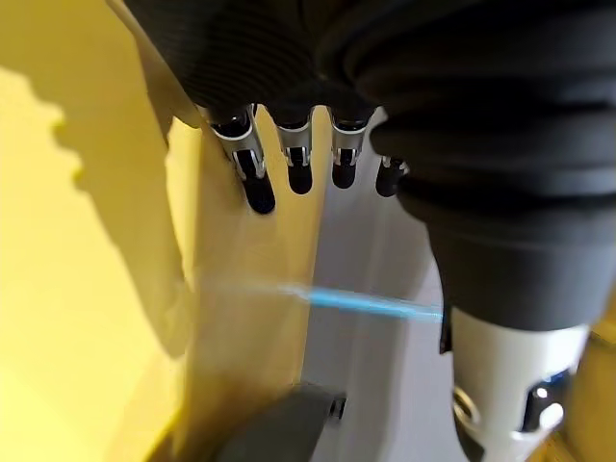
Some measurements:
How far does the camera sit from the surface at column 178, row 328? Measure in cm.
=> About 13.4cm.
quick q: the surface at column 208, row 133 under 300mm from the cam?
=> yes
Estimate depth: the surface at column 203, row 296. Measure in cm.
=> It's 15.1cm away.
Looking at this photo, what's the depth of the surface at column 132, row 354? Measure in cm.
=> 10.8cm from the camera.
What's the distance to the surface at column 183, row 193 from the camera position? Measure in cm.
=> Approximately 12.4cm.
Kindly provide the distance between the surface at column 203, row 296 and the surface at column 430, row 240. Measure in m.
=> It's about 0.119m.
